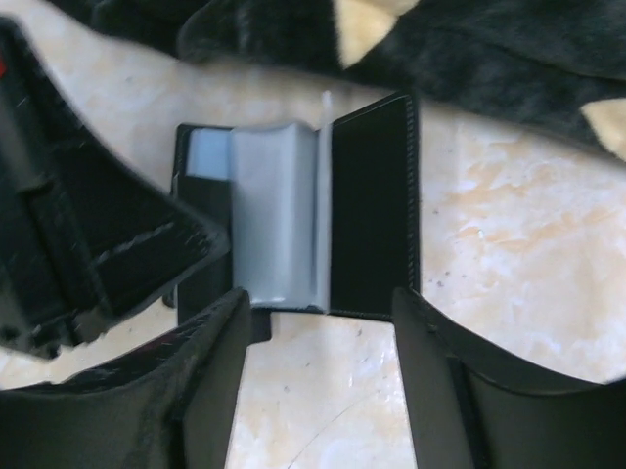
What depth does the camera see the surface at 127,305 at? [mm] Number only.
156

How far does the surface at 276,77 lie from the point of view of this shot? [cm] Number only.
25.5

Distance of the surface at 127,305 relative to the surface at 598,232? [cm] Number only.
26.4

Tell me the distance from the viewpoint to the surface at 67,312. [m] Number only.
0.121

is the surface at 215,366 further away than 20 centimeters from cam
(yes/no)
no

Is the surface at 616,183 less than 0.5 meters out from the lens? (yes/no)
yes

